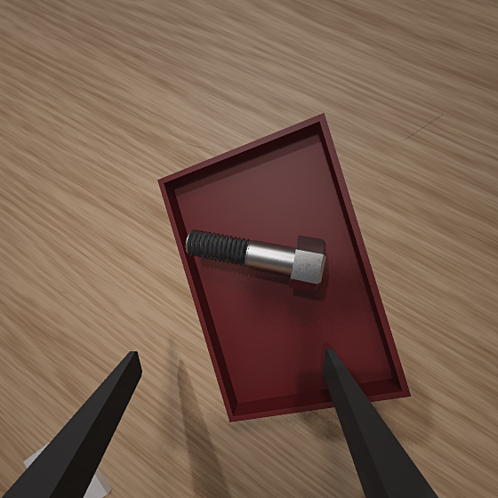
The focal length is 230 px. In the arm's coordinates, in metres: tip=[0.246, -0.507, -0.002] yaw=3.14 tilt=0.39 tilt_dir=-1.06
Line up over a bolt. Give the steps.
Bolt: pixel (265, 255)
Spot straight below the gripper: (241, 341)
Error right in the picture ≈ 0.018 m
Error up in the picture ≈ 0.056 m
Picture right, in the arm's axes = (cos(yaw), sin(yaw)) = (cos(3.14), sin(3.14)) = (-1.000, 0.002)
Picture up, in the arm's axes = (-sin(yaw), cos(yaw)) = (-0.002, -1.000)
Move = error right * picture right + error up * picture up = 0.018 * (-1.000, 0.002) + 0.056 * (-0.002, -1.000) = (-0.018, -0.056) m
New position = tip + move = (0.246, -0.507) + (-0.018, -0.056) = (0.228, -0.563) m
Distance to move = sqrt((-0.018)^2 + (-0.056)^2) = 0.059 m
Lined up before moving (within 0.02 m)? 0.059 >= 0.02, so no
